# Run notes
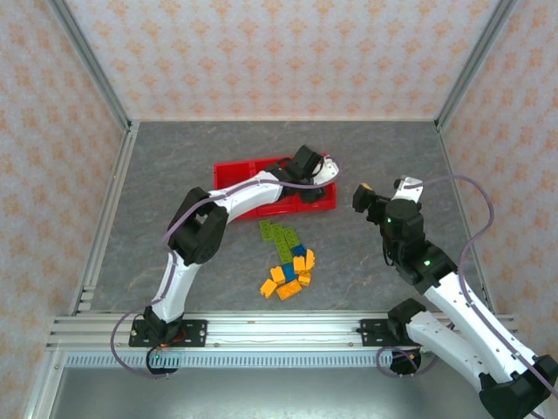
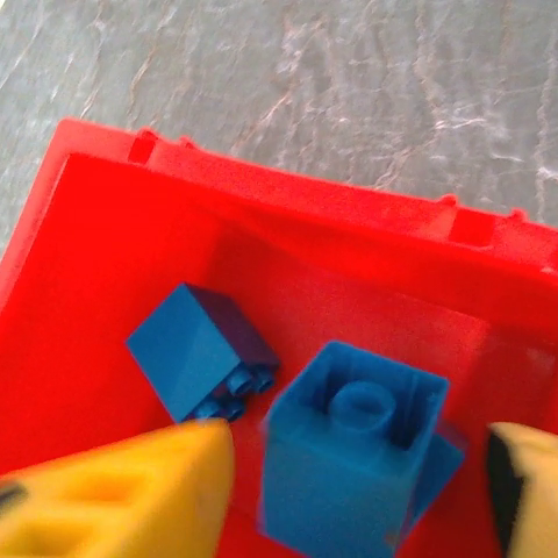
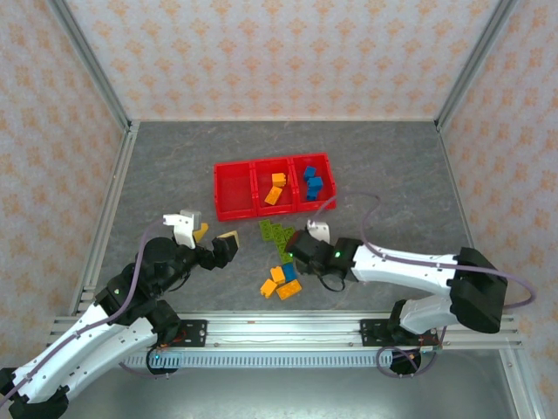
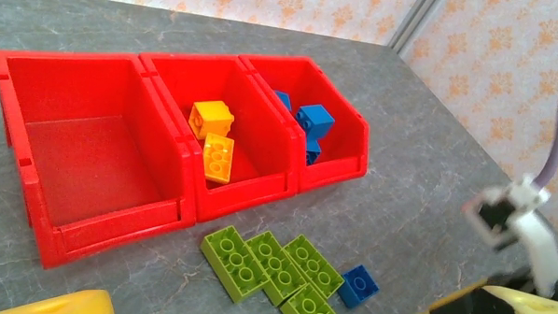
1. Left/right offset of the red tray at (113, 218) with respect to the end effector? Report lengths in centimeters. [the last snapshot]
Around 13.7 cm to the left.
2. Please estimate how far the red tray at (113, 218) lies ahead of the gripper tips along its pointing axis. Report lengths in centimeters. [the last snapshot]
16.8 cm along the approach axis.
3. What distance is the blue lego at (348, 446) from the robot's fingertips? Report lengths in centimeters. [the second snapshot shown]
0.5 cm.
